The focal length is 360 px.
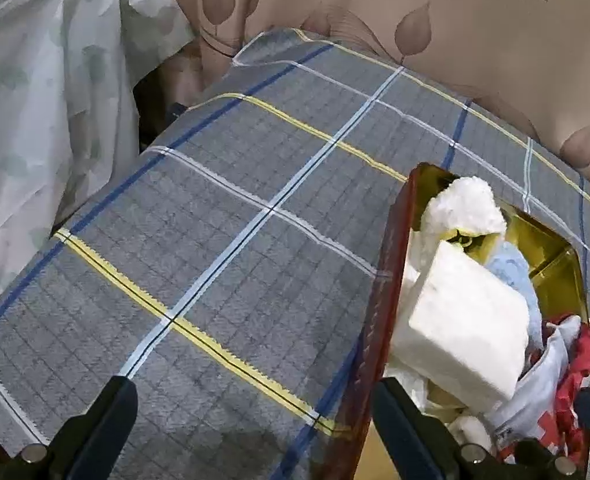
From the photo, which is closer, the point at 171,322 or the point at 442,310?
the point at 442,310

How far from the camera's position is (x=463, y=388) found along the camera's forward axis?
0.501ft

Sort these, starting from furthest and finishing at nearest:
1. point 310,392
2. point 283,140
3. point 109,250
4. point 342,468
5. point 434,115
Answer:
point 434,115, point 283,140, point 109,250, point 310,392, point 342,468

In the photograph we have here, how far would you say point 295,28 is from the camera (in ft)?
1.564

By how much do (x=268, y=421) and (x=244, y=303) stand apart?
0.074m

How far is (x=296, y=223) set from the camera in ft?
0.855

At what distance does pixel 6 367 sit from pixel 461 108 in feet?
1.828

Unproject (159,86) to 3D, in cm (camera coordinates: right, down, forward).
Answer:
(-30.4, -36.6, 73.4)

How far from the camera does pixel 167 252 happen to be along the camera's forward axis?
22.7 centimetres

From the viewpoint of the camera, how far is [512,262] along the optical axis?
0.803 feet

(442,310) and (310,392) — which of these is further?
(310,392)

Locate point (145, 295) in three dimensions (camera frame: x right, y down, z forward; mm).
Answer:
(-93, 33, 206)

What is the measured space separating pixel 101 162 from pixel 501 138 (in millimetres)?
757

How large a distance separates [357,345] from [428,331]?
0.239ft

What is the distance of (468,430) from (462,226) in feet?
0.404

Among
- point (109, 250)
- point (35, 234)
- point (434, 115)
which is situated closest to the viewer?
point (109, 250)

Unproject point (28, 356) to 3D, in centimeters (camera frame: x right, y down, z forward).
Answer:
(-16.4, 6.8, 16.5)

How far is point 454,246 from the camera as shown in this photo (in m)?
0.196

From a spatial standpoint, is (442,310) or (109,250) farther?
(109,250)

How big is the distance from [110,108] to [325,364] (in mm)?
672

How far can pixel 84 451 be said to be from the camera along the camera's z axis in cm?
6.2

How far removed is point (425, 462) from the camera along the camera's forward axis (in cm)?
7.0

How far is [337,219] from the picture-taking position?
27.2 centimetres
